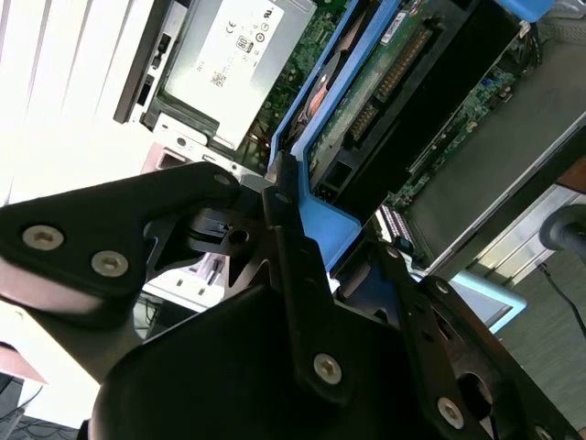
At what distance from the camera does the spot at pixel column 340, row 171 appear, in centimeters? 13.7 cm
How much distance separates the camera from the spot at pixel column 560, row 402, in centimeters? 225.4 cm
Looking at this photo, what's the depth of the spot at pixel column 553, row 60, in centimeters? 38.5 cm
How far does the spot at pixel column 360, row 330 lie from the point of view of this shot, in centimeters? 8.5 cm
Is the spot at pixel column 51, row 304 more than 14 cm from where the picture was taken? no
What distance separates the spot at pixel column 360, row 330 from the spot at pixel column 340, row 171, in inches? 2.7 in
